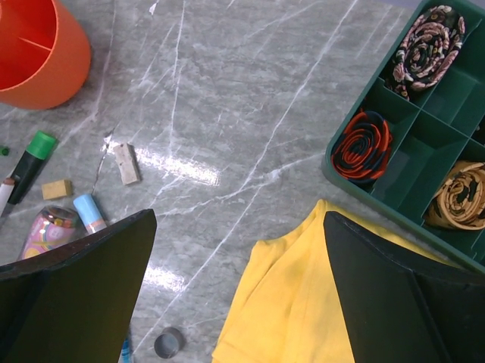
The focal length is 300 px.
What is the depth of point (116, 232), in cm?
11.0
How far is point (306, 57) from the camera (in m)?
0.403
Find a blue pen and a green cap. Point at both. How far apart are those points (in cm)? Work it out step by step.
Blue pen: at (88, 211), depth: about 38.1 cm
Green cap: at (42, 143), depth: about 39.7 cm
Offset across the image: about 11.4 cm
Depth offset = 39.7 - 38.1 = 1.6 cm
Distance = sqrt(offset across the image^2 + depth offset^2) = sqrt(11.4^2 + 1.6^2) = 11.5 cm
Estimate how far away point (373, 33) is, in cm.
40.0
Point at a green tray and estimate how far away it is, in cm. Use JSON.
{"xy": [433, 126], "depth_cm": 33.4}
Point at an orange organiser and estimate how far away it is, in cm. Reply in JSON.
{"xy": [34, 83], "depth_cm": 32.9}
